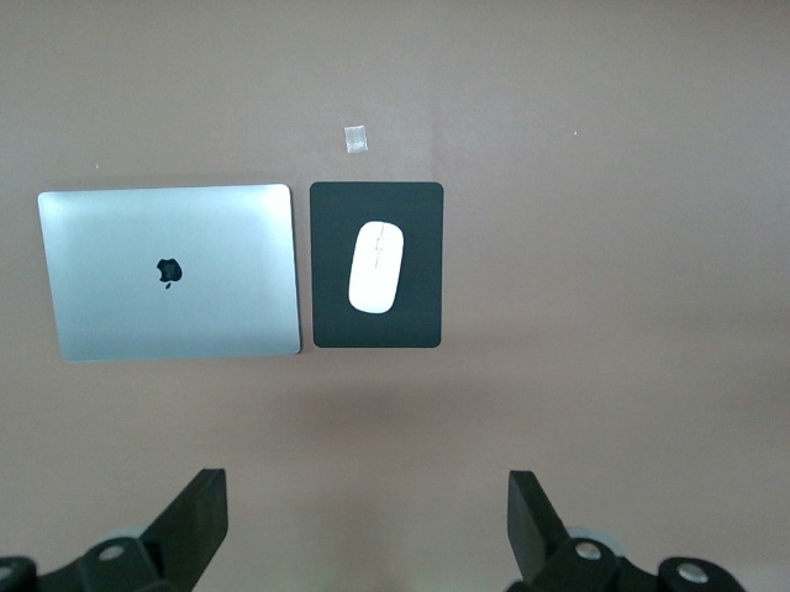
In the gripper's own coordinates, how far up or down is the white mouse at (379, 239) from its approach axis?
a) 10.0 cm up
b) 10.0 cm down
a)
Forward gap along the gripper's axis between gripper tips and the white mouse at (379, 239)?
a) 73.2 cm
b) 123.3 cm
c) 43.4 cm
c)
